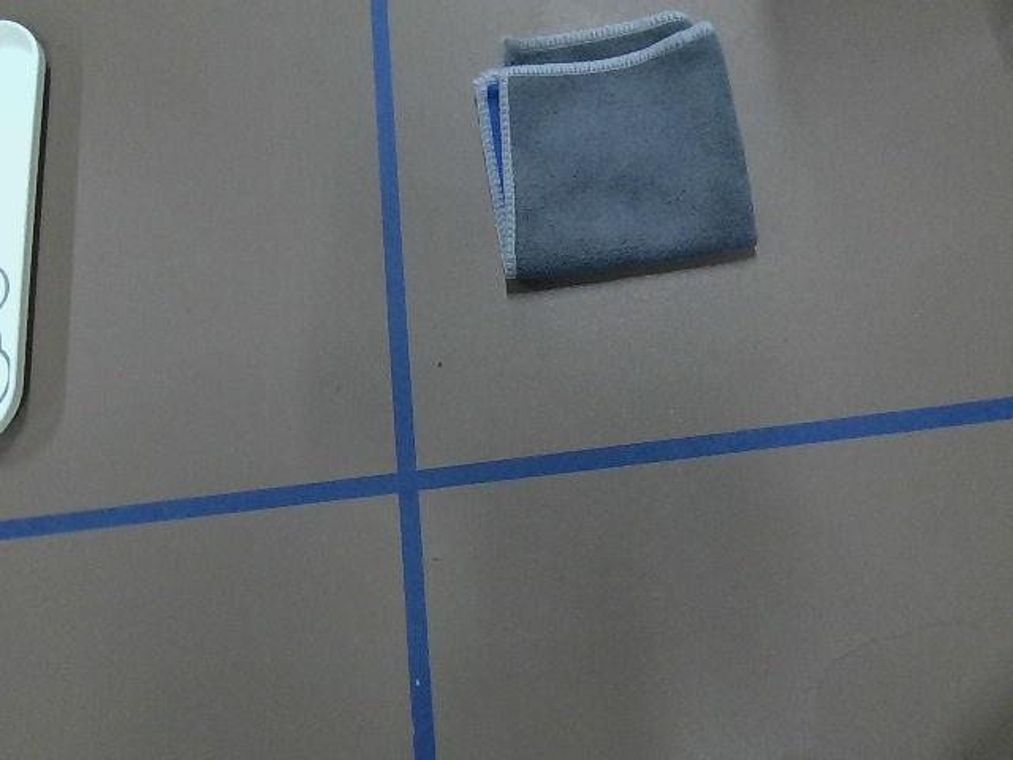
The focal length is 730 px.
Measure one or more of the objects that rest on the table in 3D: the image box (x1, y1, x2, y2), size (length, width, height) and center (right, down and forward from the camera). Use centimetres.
- blue-gray folded cloth: [475, 11, 757, 280], [13.5, 12.6, 1.6], [5.3, -12.1, 37.7] cm

